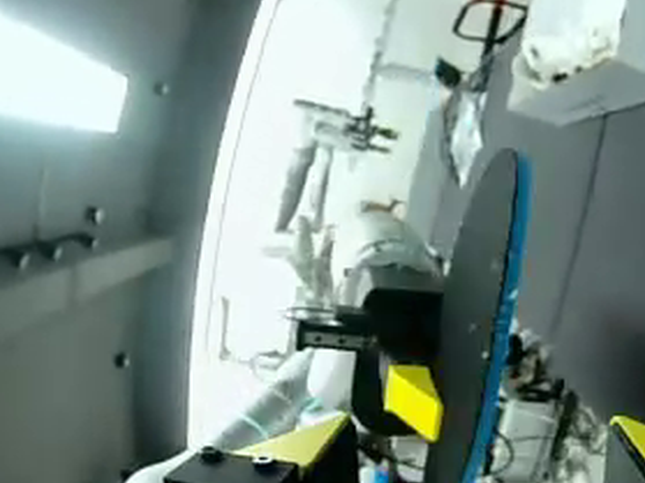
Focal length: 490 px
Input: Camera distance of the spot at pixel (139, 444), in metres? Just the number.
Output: 5.322
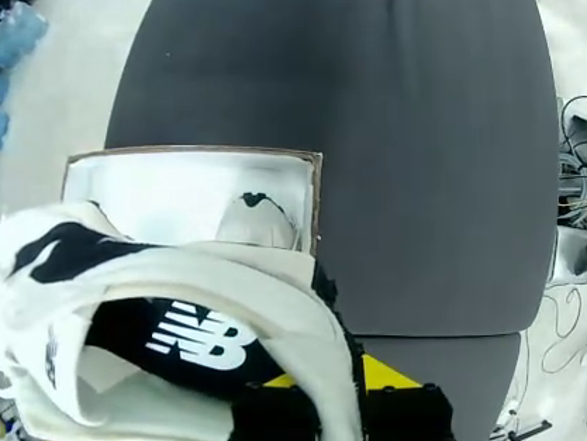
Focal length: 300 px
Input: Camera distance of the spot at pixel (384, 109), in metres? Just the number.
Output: 0.348
